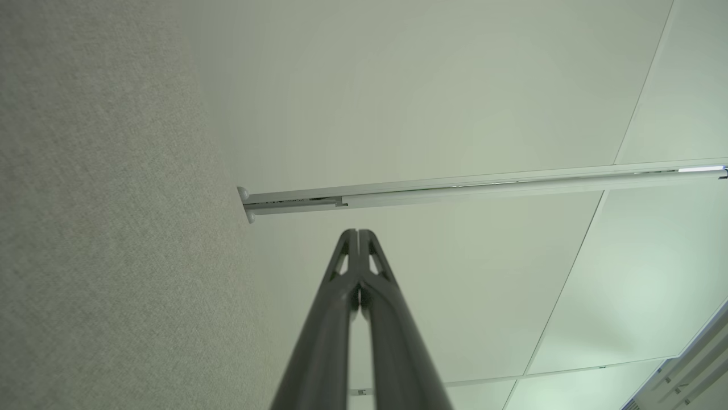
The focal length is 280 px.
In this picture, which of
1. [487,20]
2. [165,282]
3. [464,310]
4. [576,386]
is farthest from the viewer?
[576,386]

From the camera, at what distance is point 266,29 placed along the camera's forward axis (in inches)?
22.25

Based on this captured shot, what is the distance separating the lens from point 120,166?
0.591ft

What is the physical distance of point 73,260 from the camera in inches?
5.56

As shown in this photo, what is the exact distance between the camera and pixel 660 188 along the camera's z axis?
829mm

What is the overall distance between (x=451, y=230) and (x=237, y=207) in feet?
2.139

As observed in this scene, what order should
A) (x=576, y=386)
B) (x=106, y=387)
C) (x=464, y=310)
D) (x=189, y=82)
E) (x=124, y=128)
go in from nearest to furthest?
(x=106, y=387) < (x=124, y=128) < (x=189, y=82) < (x=464, y=310) < (x=576, y=386)

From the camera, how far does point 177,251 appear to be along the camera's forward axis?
0.227 meters

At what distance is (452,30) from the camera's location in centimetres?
58.8

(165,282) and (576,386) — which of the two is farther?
(576,386)

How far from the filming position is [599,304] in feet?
3.512

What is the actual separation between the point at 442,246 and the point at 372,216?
253 mm

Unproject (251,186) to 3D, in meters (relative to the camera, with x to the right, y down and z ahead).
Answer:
(-0.296, -0.077, 0.735)

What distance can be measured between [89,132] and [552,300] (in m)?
1.310

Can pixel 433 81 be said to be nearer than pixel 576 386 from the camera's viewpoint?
Yes

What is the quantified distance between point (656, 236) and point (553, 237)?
406 mm

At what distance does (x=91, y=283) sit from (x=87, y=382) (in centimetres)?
5.3

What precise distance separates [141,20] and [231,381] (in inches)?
13.67

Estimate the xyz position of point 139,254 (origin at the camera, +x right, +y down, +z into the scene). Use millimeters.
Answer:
(-154, 27, 187)

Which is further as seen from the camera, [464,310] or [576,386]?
[576,386]

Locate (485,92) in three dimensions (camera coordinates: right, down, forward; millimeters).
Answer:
(293, -293, 657)

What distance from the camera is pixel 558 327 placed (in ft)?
3.680

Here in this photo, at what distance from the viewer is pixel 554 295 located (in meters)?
1.027
